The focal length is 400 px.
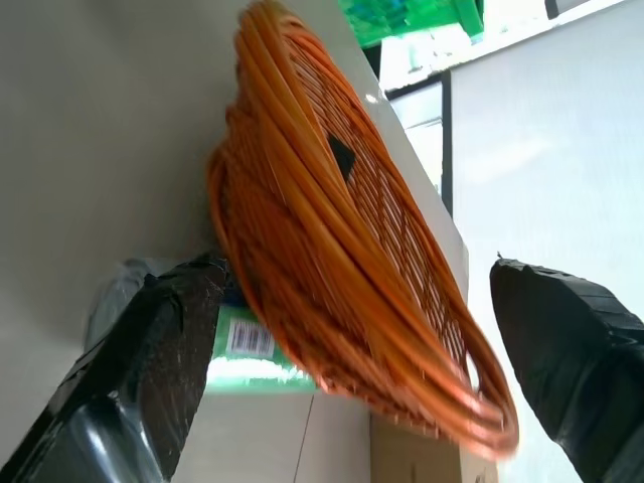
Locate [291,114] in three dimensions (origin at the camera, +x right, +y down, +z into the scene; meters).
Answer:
(-0.008, -0.038, 0.120)

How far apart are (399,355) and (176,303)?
0.208 feet

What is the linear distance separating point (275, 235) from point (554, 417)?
0.088 m

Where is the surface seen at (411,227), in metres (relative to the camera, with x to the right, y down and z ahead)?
(0.067, -0.009, 0.284)

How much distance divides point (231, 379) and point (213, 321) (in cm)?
7.2

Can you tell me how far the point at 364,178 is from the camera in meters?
0.283

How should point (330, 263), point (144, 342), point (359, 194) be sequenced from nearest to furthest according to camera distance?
1. point (144, 342)
2. point (330, 263)
3. point (359, 194)

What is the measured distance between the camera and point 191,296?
0.250ft

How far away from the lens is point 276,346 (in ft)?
0.517

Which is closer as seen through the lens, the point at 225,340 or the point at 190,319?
the point at 190,319

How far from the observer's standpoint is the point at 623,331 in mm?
62

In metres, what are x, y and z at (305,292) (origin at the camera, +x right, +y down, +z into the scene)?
(-0.004, 0.016, 0.126)

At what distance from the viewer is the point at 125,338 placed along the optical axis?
61mm

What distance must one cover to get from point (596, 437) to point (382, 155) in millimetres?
246

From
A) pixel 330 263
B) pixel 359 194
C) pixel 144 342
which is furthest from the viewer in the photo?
pixel 359 194

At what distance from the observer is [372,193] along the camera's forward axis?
0.923ft

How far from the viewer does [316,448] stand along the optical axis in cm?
26.0

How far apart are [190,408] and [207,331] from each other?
0.016 m

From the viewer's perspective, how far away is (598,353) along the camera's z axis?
6.4 cm

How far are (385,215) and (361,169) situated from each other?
0.124ft

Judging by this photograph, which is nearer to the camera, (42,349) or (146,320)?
(146,320)

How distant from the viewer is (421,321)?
10.9cm

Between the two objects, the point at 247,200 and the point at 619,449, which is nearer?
the point at 619,449
